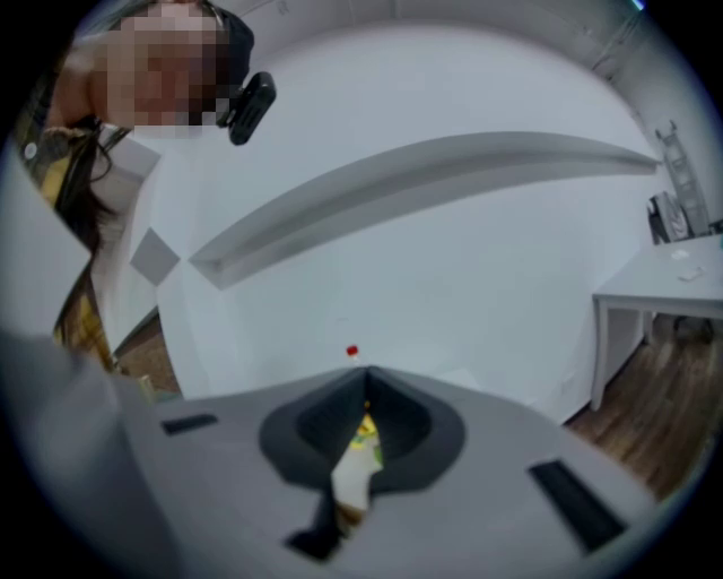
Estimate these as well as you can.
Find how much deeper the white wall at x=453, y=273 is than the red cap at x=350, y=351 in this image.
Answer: 12.4 cm
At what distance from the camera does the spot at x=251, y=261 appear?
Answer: 66.1 cm
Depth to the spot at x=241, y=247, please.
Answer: 66.7 cm
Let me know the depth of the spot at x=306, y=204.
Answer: 56.4 cm
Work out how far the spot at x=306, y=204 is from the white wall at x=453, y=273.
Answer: 56.9 cm
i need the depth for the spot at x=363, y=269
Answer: 58.7 cm
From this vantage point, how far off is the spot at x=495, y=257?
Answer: 51.6 cm
